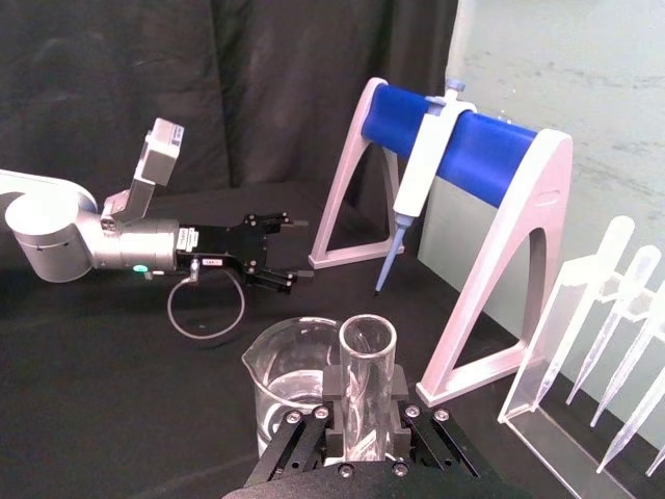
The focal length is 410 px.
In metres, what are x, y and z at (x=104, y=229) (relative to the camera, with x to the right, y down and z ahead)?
(-0.224, -0.021, 0.401)

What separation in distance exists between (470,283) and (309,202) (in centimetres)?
52.0

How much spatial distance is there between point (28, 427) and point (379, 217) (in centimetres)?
85.6

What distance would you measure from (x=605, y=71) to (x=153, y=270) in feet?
2.355

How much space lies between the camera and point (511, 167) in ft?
1.148

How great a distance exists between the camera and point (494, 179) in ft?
1.197

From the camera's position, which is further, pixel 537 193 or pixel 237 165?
pixel 237 165

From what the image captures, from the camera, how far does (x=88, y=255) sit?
0.416 metres

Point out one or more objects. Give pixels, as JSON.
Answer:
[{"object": "beaker", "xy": [286, 377]}]

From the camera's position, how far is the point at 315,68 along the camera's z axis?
82.7 centimetres

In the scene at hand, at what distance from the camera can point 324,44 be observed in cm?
81.0

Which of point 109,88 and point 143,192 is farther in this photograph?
point 109,88

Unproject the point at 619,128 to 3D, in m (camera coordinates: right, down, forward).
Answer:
(0.449, -0.190, 0.632)

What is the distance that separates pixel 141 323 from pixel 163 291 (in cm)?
6.7

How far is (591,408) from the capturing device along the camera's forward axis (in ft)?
1.424

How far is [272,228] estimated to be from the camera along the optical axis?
49.4 centimetres

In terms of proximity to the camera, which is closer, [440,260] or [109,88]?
[109,88]

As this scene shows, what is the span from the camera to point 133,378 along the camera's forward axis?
424mm
